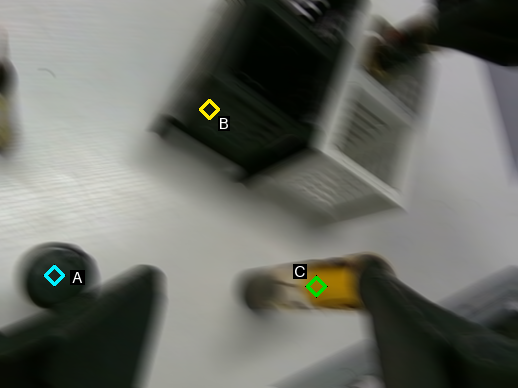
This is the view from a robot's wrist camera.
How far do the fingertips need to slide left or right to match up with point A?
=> Left 5.1 in
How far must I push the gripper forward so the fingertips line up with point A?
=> 2.2 in
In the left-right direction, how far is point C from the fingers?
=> Right 1.4 in
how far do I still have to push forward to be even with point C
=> 3.6 in
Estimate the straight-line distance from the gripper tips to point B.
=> 9.4 in
